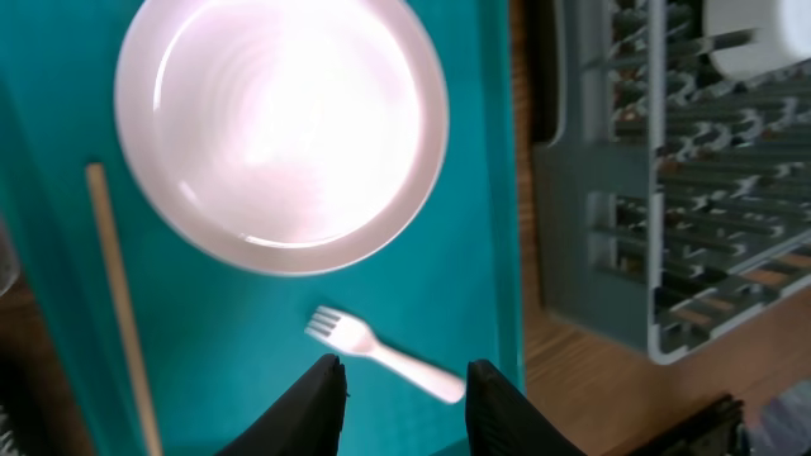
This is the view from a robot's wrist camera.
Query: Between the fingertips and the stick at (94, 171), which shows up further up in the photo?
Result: The stick at (94, 171)
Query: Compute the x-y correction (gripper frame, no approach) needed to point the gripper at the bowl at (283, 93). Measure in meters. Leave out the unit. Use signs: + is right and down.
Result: [-0.074, -0.037]
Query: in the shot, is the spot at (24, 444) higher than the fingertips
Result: No
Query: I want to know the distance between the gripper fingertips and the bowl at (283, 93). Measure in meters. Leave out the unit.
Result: 0.204
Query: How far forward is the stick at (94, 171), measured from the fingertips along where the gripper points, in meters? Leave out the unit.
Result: 0.138
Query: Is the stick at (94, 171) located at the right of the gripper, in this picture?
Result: No
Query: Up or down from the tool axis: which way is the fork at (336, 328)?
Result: down
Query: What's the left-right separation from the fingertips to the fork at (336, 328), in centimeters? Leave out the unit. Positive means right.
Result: -4.9
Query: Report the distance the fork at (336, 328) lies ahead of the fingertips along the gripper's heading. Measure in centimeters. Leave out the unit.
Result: 15.7
